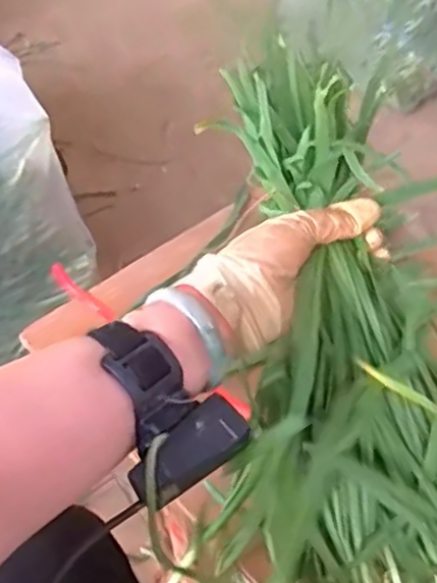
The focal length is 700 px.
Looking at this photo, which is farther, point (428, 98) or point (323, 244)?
point (428, 98)

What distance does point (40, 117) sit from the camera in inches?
34.98

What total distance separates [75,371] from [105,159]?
4.858 feet

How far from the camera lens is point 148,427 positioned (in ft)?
1.266

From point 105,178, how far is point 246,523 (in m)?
1.317

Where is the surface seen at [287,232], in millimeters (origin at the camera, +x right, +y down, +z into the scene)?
(45, -37, 449)

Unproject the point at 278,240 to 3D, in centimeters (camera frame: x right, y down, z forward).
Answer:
(3.9, -3.2, 44.7)

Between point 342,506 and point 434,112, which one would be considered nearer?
point 342,506

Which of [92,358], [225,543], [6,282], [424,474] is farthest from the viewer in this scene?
[6,282]

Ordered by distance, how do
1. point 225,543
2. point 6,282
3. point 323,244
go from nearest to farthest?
point 323,244
point 225,543
point 6,282

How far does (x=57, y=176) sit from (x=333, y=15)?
3.439ft

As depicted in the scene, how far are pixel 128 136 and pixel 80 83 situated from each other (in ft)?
0.778

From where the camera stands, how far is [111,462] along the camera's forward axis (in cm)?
37.6

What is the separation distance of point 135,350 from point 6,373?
68 mm

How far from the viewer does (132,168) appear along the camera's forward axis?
1728 millimetres

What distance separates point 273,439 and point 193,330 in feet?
0.260

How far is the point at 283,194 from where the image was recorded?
0.473 meters

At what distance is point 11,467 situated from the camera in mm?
335

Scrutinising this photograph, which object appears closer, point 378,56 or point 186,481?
point 186,481

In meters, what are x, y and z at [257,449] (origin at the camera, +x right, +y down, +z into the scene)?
(0.022, 0.091, 0.394)

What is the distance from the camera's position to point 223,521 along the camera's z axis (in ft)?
1.671

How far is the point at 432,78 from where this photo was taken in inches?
65.68

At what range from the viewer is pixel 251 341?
441mm
